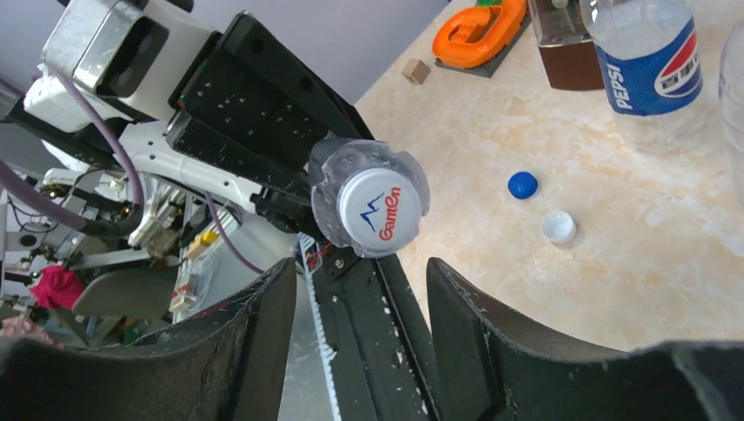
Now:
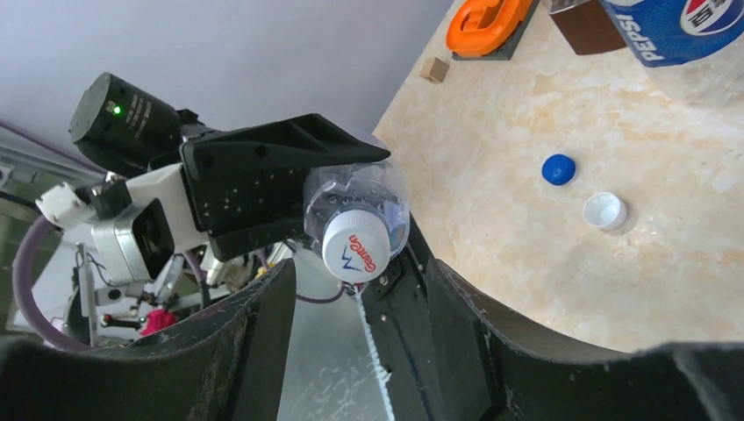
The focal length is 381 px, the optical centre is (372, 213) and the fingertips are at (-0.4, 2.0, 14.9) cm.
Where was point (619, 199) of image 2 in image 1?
[572, 219]
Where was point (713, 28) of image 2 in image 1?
[675, 93]
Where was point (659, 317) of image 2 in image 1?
[590, 321]
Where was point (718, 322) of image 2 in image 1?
[634, 328]
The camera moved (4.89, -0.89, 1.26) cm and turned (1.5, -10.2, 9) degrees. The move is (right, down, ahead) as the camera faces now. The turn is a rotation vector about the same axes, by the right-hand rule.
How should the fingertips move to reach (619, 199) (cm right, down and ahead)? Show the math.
Match in image 1: (572, 219)
Lens distortion: small
With the camera's turn undone = (572, 219) rotated by (-1.5, 10.2, -9) degrees = (667, 189)
Shift in x = 667 - 619 = 48 px
Pixels from centre = 667 - 372 = 295 px
Depth = (focal length * move right - pixels from centre * move ahead) / shift = (381 * 4.89 - 295 * 1.26) / 48 = (1863.09 - 371.7) / 48 = 1491.39 / 48 = 31.1 cm
Right of the camera: about 20.5 cm
Down from the camera: about -1.1 cm
From the fingertips = (right, down, depth) - fingertips = (20.5, -1.1, 31.1) - (-0.4, 2.0, 14.9) = (20.9, -3.1, 16.2) cm
Between the fingers? no
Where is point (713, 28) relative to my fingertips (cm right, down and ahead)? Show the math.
Match in image 1: (675, 93)
Lens distortion: small
With the camera's turn undone = (675, 93) rotated by (-1.5, 10.2, -9) degrees = (773, 24)
Shift in x = 773 - 713 = 60 px
Pixels from centre = 773 - 372 = 401 px
Depth = (focal length * move right - pixels from centre * move ahead) / shift = (381 * 4.89 - 401 * 1.26) / 60 = (1863.09 - 505.26) / 60 = 1357.83 / 60 = 22.6 cm
Right of the camera: about 20.5 cm
Down from the camera: about -11.2 cm
From the fingertips = (right, down, depth) - fingertips = (20.5, -11.2, 22.6) - (-0.4, 2.0, 14.9) = (20.9, -13.2, 7.7) cm
Between the fingers? no
